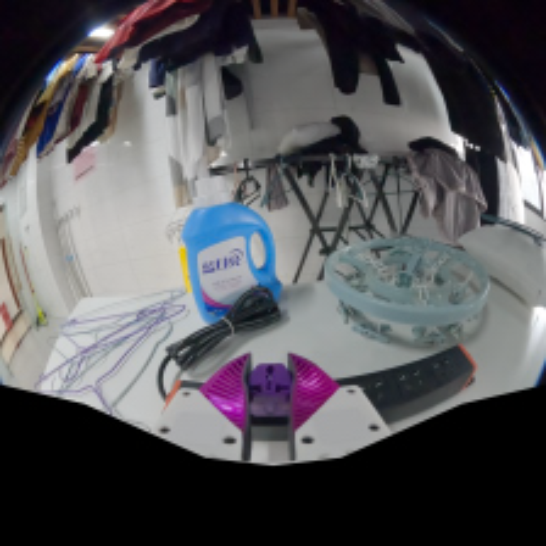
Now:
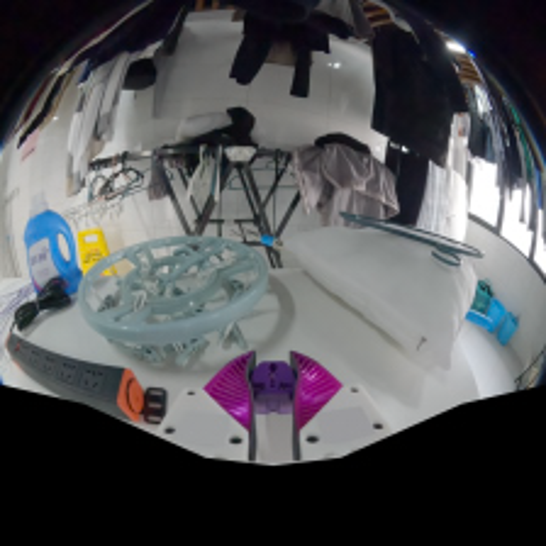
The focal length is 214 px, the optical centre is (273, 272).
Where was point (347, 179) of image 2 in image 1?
[453, 182]
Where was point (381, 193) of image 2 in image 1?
[474, 192]
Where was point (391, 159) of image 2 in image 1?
[470, 159]
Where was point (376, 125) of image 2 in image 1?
[455, 128]
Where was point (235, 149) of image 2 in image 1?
[362, 158]
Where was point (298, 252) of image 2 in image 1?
[474, 248]
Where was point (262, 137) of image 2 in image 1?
[369, 145]
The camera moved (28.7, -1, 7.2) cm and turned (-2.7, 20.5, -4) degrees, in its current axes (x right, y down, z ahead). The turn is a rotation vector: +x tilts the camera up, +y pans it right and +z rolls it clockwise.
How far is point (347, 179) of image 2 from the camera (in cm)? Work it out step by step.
In image 1: (453, 182)
Lens distortion: too large to triangulate
Depth by eye ≈ 83.6 cm
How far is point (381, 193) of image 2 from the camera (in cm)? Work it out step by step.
In image 1: (474, 192)
Lens distortion: too large to triangulate
Depth by eye ≈ 91.9 cm
